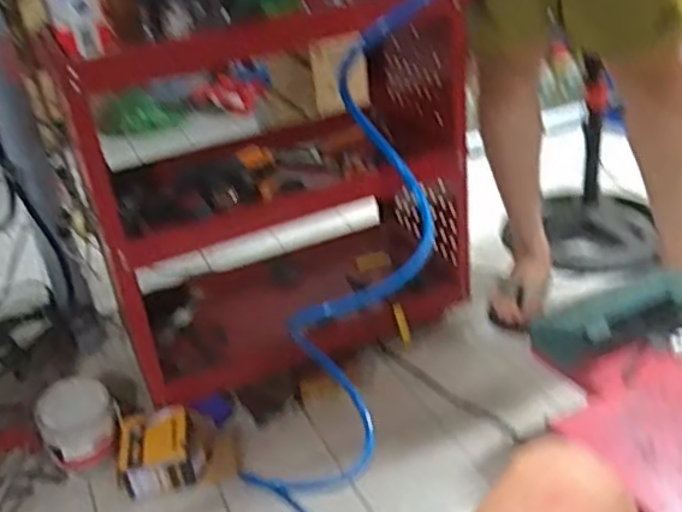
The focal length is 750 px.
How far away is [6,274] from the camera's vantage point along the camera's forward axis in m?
1.60

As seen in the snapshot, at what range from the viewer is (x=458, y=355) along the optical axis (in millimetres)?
1467

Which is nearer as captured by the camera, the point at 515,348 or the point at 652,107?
the point at 652,107

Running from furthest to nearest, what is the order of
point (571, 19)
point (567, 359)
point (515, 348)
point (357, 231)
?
point (357, 231)
point (515, 348)
point (571, 19)
point (567, 359)

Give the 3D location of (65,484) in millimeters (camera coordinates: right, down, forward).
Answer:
(-467, 387, 1259)

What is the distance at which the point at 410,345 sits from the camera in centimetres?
147.3

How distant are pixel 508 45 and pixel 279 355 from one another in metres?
0.68

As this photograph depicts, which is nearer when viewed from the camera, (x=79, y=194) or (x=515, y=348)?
(x=79, y=194)

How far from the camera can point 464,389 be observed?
138.3 cm

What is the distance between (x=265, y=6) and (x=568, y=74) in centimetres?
127.9

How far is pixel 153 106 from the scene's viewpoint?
254.4 centimetres

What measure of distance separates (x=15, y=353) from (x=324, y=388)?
2.133ft

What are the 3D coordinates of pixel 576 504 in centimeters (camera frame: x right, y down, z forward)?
(15.2, 16.0, 49.1)

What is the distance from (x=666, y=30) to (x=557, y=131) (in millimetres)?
844

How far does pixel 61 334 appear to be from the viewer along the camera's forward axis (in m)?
1.57

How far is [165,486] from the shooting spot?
1234 millimetres

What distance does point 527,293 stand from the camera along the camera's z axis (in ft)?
4.98

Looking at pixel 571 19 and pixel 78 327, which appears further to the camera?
pixel 78 327

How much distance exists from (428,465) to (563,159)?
1124 mm

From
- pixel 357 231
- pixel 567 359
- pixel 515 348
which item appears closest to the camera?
pixel 567 359

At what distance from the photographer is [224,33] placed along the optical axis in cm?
111.2

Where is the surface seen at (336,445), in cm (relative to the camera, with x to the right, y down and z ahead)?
(-0.9, 33.9, 134.6)

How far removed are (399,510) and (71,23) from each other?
2.855ft
